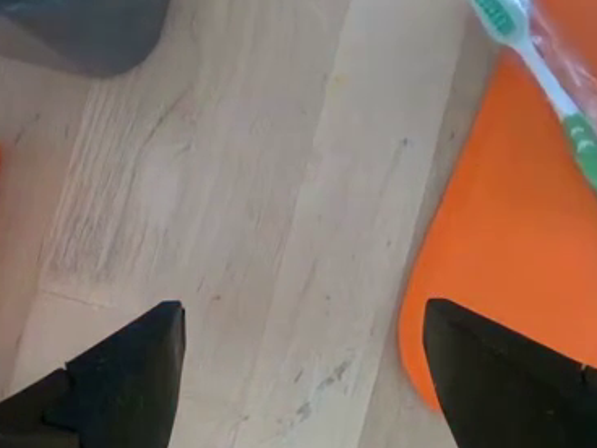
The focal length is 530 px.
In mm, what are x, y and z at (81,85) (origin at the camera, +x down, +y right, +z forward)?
(-57, -88, 207)

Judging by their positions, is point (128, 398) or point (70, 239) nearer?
point (128, 398)

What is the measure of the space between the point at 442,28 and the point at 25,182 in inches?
6.97

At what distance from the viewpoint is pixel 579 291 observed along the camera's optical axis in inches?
8.05

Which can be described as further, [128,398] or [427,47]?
[427,47]

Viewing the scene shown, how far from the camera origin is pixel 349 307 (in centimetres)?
20.5

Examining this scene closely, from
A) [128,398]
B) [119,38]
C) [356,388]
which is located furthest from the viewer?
[356,388]

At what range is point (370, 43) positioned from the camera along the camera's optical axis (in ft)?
0.688

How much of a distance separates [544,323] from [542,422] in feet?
0.473

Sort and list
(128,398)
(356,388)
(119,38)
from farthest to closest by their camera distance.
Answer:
(356,388), (119,38), (128,398)

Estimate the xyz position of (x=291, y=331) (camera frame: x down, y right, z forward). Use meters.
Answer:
(0.042, -0.003, 0.204)

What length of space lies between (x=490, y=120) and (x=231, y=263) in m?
0.114

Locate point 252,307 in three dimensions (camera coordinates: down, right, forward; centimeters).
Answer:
(3.3, -1.8, 20.4)

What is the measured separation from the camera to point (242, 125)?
0.207 meters

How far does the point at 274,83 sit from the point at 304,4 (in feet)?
0.111

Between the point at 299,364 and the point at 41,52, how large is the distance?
16.1cm

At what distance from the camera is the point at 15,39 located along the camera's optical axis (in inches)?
8.01

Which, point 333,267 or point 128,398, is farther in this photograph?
point 333,267

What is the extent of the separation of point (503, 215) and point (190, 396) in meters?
0.139

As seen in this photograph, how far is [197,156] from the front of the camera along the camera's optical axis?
8.13 inches

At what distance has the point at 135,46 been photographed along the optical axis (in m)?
0.191

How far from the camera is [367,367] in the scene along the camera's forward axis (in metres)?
0.204

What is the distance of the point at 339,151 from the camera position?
20.8cm
